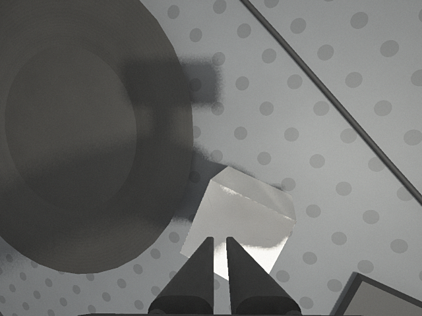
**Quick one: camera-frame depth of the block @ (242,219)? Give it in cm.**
Around 13.1 centimetres

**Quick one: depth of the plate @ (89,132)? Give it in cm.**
Around 20.7 centimetres

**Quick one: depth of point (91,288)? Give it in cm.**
Around 23.3 centimetres

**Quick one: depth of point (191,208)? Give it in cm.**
Around 19.4 centimetres

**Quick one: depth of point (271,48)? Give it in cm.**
Around 16.2 centimetres

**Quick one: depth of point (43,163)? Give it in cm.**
Around 22.5 centimetres

